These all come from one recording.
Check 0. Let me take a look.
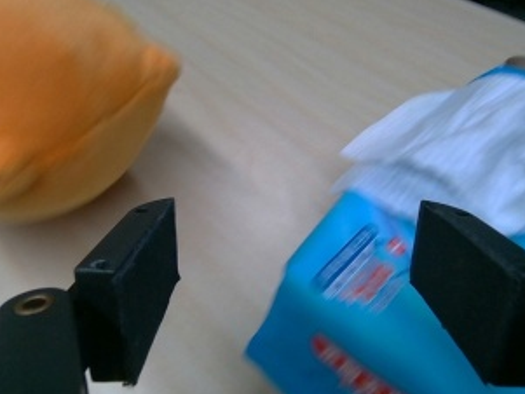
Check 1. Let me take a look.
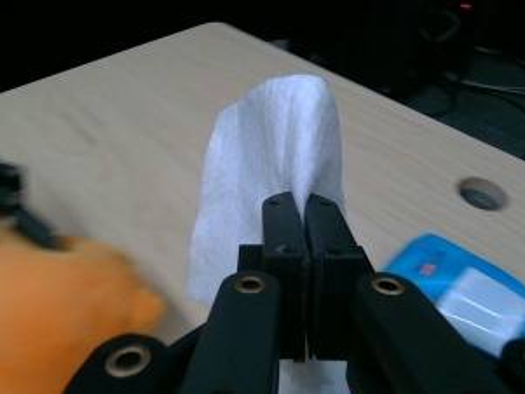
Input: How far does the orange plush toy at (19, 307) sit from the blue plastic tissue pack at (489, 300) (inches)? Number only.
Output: 9.9
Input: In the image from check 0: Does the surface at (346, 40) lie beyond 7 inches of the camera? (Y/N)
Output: Y.
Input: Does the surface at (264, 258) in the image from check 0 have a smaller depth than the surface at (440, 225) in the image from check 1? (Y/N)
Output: Y.
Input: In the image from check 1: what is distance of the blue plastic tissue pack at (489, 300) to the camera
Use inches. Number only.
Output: 8.3
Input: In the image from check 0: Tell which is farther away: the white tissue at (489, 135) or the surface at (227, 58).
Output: surface at (227, 58)
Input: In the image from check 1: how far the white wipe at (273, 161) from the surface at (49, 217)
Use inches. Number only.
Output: 12.9
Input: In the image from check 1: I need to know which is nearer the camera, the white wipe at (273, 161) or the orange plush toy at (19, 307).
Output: white wipe
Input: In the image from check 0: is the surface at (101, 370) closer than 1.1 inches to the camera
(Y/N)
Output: N.
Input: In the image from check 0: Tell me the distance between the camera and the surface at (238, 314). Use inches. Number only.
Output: 7.4
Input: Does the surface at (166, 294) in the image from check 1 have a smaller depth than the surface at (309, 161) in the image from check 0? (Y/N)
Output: N.
